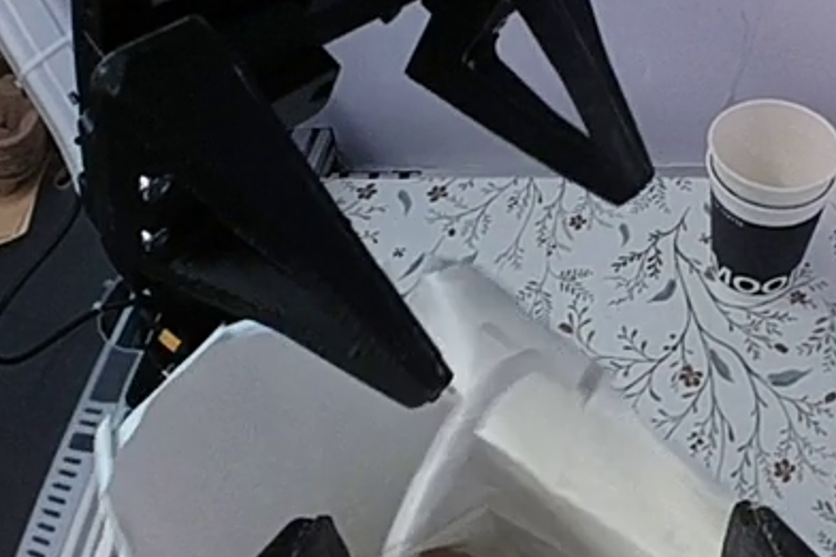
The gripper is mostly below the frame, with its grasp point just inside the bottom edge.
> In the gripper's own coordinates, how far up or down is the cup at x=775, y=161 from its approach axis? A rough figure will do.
Down: 9 cm
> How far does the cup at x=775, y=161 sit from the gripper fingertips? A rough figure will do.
Around 38 cm
